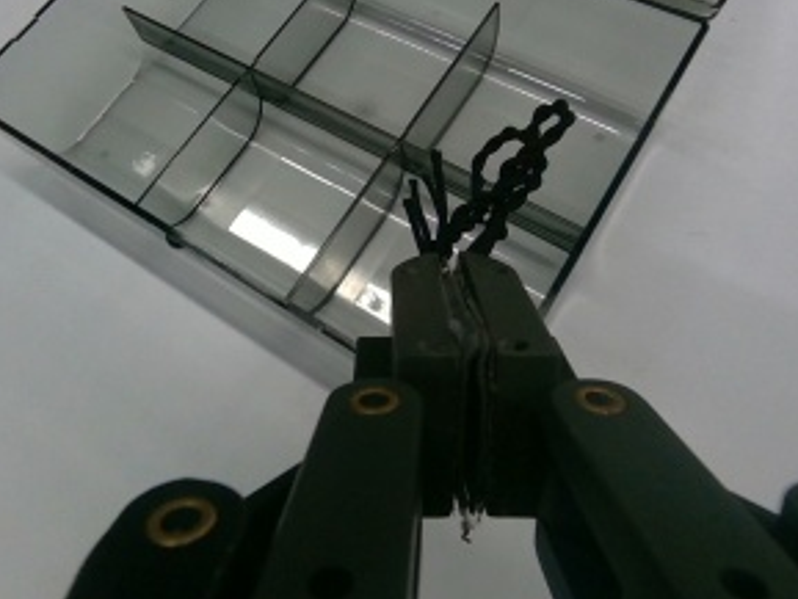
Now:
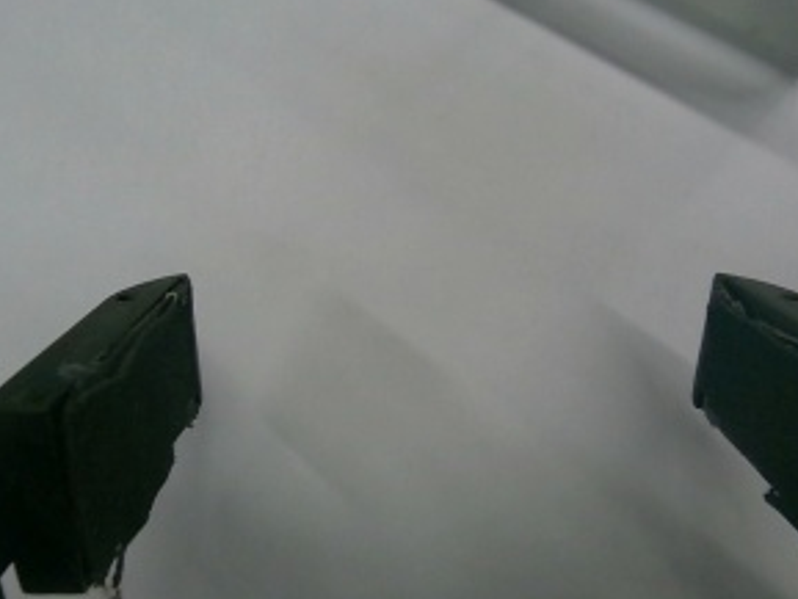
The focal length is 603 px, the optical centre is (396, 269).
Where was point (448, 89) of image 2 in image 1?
[233, 439]
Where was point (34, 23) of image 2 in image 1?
out of view
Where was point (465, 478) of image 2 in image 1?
out of view
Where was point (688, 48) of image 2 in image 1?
hidden
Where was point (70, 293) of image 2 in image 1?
out of view
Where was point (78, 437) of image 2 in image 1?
on the gripper
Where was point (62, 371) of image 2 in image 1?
on the gripper
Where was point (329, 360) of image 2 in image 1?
out of view
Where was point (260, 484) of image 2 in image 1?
out of view
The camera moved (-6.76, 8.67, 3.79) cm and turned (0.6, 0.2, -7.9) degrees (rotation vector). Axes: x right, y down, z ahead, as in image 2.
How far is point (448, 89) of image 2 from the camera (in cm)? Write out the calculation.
Match in image 1: (233, 439)
Lens distortion: small
Corrected for the turn = (233, 439) rotated by (-0.6, -0.2, 7.9) degrees = (208, 422)
Disparity in y = 422 − 89 = 333 px
Pixels from centre = 422 − 269 = 153 px
Depth = (focal length × move down − pixels from centre × move ahead) ÷ disparity = (603 × 8.67 − 153 × 3.79) ÷ 333 = (5228.01 − 579.87) ÷ 333 = 4648.14 ÷ 333 = 14.0 cm
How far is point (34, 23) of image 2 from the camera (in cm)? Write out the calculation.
Match in image 1: out of view, so can't triangulate
Estimated depth ≈ 15.7 cm
